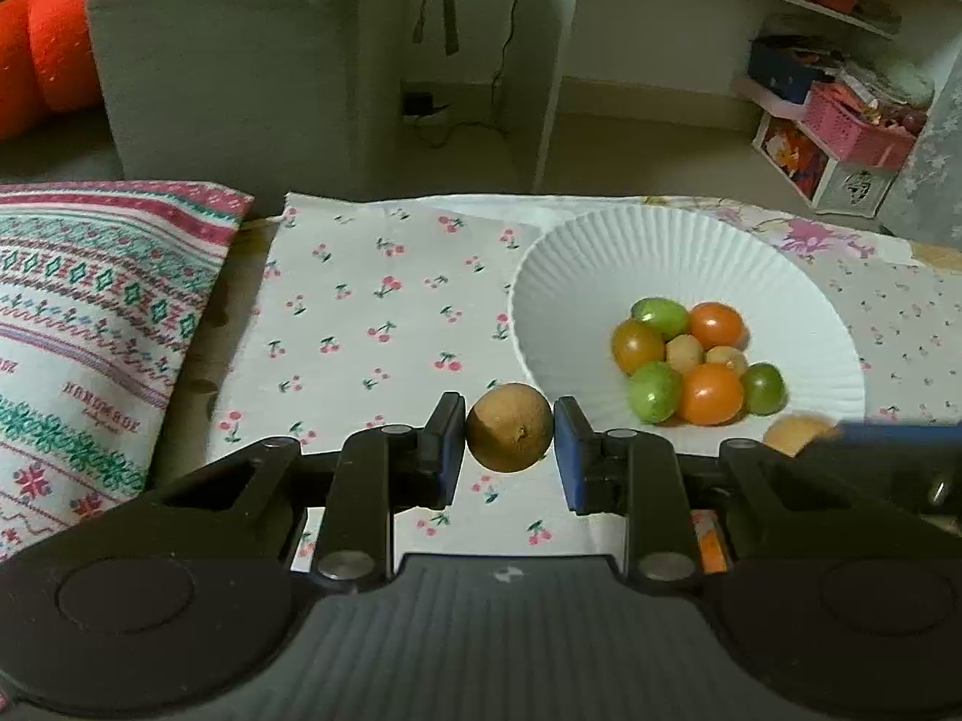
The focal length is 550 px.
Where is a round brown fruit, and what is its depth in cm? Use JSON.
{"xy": [510, 438], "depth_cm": 13.8}
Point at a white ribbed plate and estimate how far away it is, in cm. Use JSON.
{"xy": [568, 280], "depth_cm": 31.3}
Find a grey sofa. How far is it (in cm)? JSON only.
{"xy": [248, 33], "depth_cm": 27.4}
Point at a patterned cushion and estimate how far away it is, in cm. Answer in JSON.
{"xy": [51, 353], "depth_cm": 18.6}
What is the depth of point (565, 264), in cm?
31.8
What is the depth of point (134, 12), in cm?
24.5
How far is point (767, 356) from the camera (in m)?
0.309
